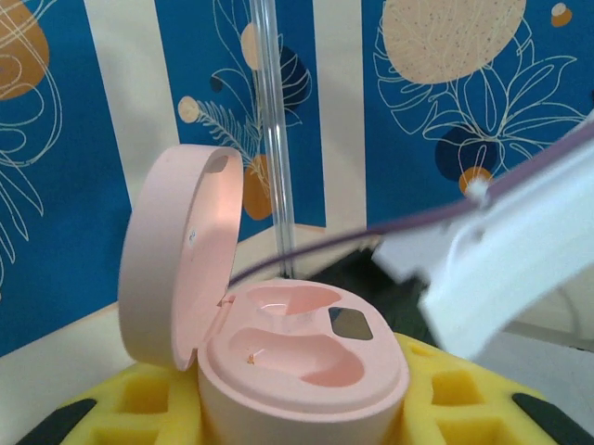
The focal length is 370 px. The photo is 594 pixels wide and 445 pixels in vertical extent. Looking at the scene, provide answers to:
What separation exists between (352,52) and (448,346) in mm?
724

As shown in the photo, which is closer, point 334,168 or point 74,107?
point 74,107

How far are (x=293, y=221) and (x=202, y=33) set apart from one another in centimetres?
48.5

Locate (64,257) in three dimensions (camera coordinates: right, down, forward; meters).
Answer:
(-0.359, 0.054, 0.557)

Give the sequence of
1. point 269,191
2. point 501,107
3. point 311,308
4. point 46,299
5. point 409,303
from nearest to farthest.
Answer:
point 311,308, point 409,303, point 46,299, point 501,107, point 269,191

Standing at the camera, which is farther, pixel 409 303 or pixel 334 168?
pixel 334 168

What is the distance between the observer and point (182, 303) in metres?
0.068

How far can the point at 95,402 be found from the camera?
6.1 cm

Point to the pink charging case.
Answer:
[307, 381]

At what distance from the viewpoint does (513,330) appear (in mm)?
722

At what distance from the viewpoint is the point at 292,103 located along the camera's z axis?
34.41 inches

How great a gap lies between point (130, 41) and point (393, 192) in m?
0.575

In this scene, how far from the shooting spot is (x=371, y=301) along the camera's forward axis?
0.164m

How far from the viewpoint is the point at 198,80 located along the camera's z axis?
72.3 cm

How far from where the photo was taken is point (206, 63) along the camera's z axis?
0.736 meters

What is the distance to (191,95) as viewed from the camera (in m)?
0.714

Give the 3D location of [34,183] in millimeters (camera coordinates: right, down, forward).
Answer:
(-375, -56, 516)

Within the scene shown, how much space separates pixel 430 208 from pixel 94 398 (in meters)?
0.762
